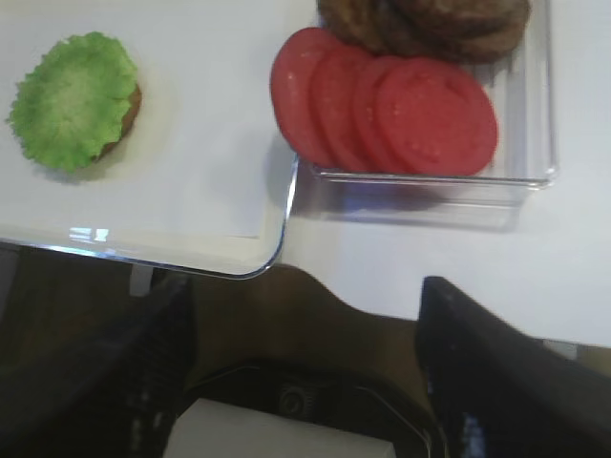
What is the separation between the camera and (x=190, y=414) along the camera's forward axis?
0.844 meters

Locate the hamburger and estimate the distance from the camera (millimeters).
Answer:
[77, 101], 366 millimeters

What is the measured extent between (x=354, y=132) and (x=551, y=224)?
0.424 ft

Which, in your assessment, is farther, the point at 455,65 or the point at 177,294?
the point at 455,65

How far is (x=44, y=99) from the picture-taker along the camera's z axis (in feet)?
1.236

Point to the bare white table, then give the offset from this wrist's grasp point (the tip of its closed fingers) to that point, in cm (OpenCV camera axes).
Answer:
(572, 239), offset (15.4, -1.1, 15.2)

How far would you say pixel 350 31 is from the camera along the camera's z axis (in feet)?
0.947

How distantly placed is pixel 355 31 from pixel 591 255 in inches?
7.54

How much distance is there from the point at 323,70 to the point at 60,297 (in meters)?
1.264

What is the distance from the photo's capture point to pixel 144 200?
351 mm

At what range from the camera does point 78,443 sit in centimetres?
6.3

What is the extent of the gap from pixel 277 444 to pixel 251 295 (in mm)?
400

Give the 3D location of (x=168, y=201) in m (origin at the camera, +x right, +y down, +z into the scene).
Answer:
(-0.103, -0.009, 0.345)

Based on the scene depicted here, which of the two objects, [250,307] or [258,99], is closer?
[258,99]

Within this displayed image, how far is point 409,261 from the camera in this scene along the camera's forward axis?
0.292 metres

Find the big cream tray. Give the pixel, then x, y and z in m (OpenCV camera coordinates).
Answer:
(272,244), at (-0.024, 0.021, 0.315)

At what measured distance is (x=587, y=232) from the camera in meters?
0.273

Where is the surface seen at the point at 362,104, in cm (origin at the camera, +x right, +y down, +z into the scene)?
(3.2, -6.5, 27.4)

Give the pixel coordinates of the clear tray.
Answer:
(535,177)

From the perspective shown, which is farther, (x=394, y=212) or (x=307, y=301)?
(x=307, y=301)

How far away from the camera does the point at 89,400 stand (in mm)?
66
